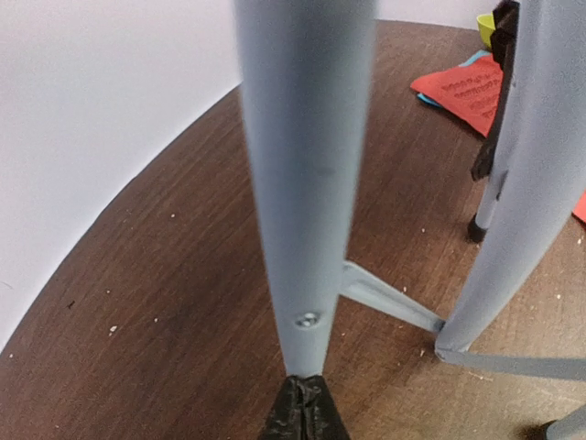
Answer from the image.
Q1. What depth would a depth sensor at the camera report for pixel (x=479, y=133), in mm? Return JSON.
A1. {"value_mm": 288}

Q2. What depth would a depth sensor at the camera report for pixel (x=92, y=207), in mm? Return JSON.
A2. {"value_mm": 372}

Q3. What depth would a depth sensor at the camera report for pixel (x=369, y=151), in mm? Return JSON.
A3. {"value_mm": 308}

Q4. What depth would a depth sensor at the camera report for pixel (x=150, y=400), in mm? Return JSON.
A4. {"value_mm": 203}

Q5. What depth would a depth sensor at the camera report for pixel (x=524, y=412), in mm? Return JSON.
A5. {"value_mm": 137}

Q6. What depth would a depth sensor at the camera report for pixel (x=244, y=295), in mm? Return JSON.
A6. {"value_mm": 243}

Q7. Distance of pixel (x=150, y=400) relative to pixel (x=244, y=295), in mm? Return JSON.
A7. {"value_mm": 120}

